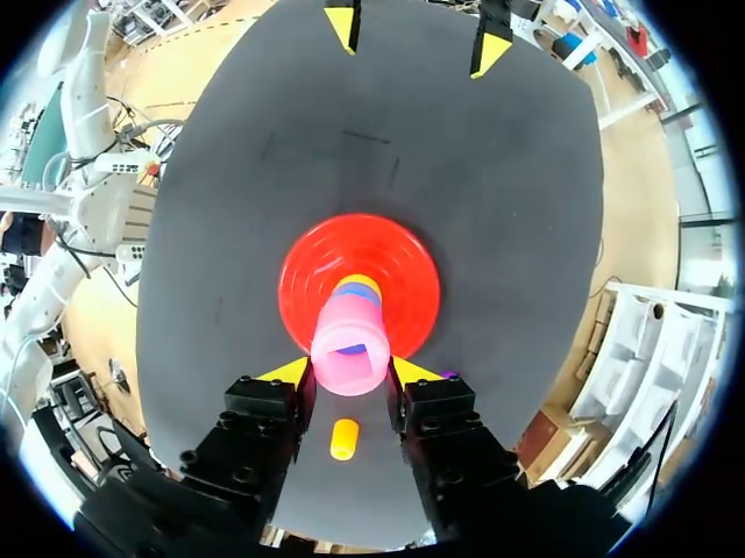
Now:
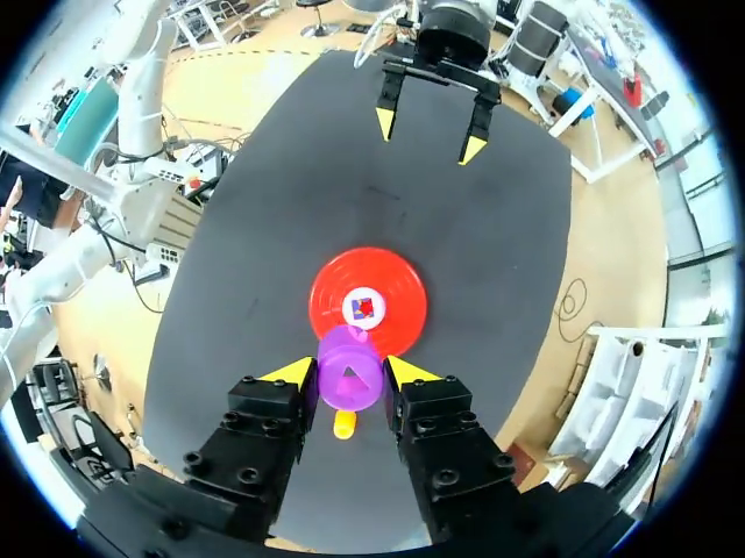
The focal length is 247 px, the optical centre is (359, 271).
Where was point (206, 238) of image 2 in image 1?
[165, 230]
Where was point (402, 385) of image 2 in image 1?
on the gripper
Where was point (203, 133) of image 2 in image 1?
[172, 114]
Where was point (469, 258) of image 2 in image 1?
[489, 215]
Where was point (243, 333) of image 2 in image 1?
[218, 335]
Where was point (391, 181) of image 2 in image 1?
[375, 122]
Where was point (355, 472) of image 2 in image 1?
[367, 474]
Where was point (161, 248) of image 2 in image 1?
[131, 247]
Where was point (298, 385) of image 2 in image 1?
on the gripper
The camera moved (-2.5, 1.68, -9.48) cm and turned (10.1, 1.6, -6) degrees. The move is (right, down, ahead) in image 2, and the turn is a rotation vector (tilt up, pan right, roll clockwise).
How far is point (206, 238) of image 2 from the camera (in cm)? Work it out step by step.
In image 1: (165, 230)
Lens distortion: too large to triangulate
Depth ≈ 39.0 cm
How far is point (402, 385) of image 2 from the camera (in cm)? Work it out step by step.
In image 1: it moves with the camera, so can't triangulate
Depth ≈ 8.7 cm
